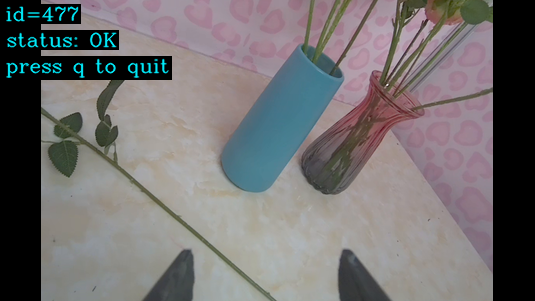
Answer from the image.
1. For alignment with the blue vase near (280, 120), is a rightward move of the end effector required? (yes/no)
yes
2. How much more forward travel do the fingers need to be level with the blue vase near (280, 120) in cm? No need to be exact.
Still 24 cm.
